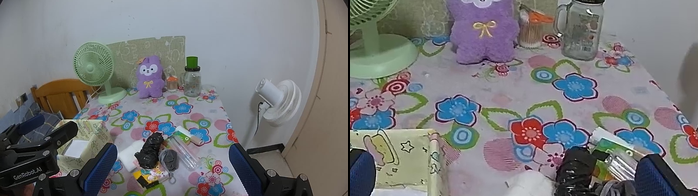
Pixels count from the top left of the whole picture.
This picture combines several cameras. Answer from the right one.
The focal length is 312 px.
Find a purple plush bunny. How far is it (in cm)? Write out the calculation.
Location: (483, 17)
Edge pixels: (452, 17), (513, 8)
Apparent size = √((513 - 452)² + (17 - 8)²) = 62 px
Actual size ≈ 12.6 cm
Depth = focal length × actual size / apparent size = 312 × 12.6 / 62 = 63.4 cm
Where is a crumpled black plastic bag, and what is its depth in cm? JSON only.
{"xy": [574, 187], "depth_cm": 30.3}
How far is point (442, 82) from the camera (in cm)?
56.7
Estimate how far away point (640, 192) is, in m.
0.102
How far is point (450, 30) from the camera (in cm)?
74.5
